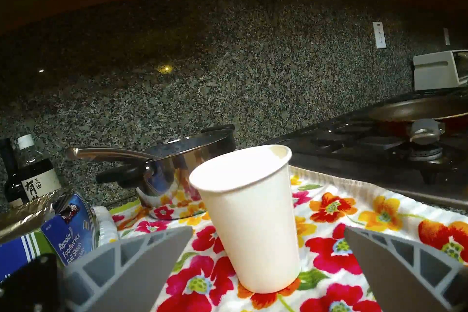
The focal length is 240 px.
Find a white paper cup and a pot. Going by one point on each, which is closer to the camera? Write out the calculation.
White paper cup: pixel (244, 186), depth ≈ 14.8 cm
Pot: pixel (158, 172), depth ≈ 33.4 cm
Compare the depths: 14.8 < 33.4
Closer: white paper cup
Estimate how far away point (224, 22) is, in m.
0.61
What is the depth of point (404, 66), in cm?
107.0
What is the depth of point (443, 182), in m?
0.28
